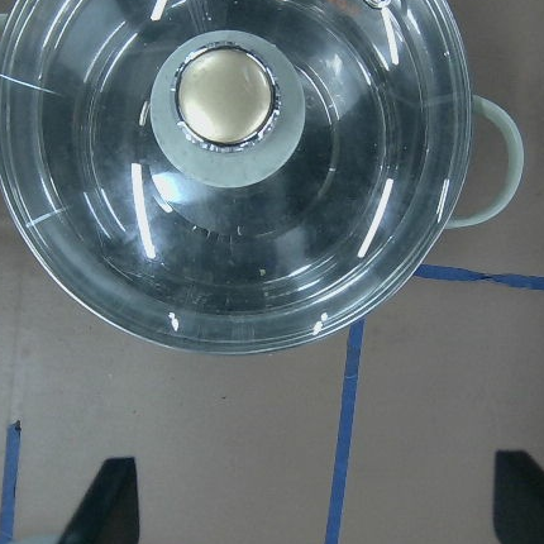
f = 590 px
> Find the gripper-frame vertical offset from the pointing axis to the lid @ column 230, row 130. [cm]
9.8cm up
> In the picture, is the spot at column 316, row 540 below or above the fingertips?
Below
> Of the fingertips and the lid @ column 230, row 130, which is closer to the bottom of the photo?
The fingertips
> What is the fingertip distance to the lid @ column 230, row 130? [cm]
Approximately 13.6cm
